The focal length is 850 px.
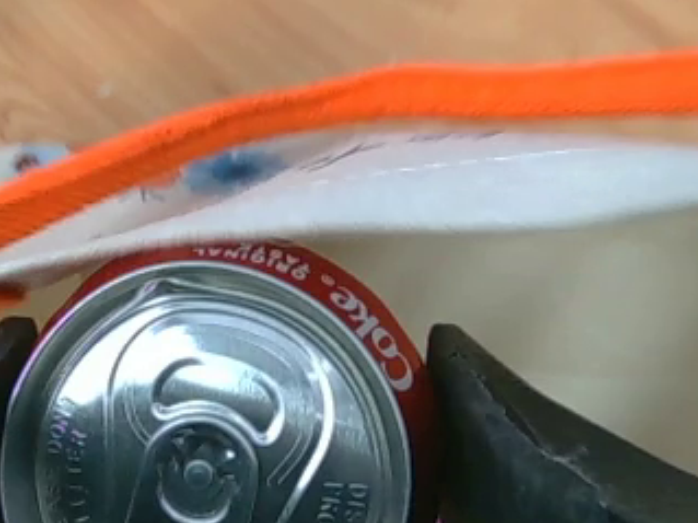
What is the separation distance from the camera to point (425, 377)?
0.127 meters

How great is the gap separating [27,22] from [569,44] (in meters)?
0.240

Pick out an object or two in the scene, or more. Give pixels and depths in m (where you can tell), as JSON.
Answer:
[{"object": "red cola can", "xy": [215, 484], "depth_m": 0.109}, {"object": "canvas bag", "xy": [626, 305], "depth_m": 0.357}, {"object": "orange handle", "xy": [451, 103]}]

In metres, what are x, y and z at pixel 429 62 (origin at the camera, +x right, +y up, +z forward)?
(0.035, 0.087, 0.372)

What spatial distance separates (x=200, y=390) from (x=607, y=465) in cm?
5.0

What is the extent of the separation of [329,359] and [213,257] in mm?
20

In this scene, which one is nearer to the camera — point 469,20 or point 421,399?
point 421,399

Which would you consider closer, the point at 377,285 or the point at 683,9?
the point at 377,285

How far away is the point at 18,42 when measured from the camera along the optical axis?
364mm

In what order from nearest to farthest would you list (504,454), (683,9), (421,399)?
1. (504,454)
2. (421,399)
3. (683,9)

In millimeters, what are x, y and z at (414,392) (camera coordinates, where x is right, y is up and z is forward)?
(9, -18, 117)

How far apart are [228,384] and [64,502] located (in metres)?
0.027

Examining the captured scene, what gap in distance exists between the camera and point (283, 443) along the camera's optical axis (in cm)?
11.1

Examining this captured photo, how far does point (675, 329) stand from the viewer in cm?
35.6

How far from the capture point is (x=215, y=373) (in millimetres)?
110

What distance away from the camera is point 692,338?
355mm

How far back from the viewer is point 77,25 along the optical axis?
0.366m

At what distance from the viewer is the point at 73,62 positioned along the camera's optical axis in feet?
1.193
